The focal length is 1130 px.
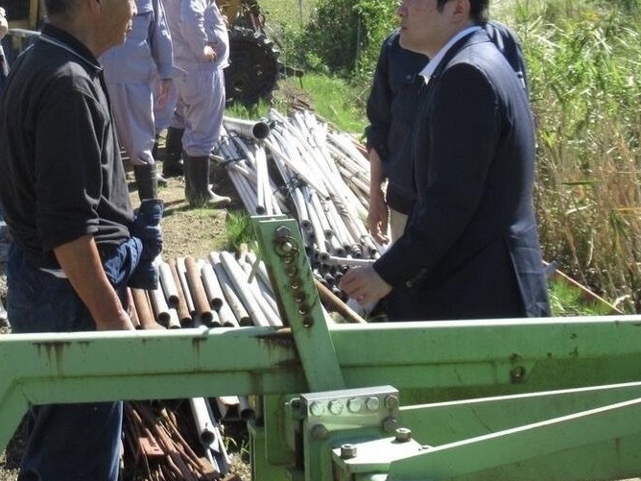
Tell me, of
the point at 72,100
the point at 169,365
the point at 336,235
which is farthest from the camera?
the point at 336,235

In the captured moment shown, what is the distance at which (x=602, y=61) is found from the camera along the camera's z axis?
7.48 meters

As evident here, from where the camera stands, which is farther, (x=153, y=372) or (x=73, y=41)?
(x=73, y=41)

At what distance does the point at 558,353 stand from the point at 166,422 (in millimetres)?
2283

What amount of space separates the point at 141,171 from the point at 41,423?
426cm

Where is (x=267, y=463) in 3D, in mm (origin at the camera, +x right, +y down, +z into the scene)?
(-114, 470, 2428)

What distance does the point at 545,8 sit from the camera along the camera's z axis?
38.1 ft

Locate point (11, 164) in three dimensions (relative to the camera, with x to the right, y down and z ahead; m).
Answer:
(-0.79, -0.19, 2.87)

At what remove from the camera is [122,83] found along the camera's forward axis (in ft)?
22.7

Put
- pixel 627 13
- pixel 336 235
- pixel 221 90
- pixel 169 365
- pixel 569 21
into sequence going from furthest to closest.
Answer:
pixel 627 13
pixel 569 21
pixel 221 90
pixel 336 235
pixel 169 365

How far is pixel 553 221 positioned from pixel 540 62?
165 centimetres

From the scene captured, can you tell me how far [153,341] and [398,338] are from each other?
1.61 feet

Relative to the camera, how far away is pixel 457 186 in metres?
3.02

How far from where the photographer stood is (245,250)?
623cm

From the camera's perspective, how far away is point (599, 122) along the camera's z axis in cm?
678

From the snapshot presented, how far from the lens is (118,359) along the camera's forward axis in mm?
2133

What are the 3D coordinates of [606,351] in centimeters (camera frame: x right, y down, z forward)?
(59, 23, 243)

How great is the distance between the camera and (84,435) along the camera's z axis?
2.93m

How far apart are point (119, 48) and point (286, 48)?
10690 millimetres

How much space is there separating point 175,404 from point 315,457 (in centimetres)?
257

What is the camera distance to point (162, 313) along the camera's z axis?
4.84m

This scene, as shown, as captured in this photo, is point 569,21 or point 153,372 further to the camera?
point 569,21

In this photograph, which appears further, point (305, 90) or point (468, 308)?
point (305, 90)
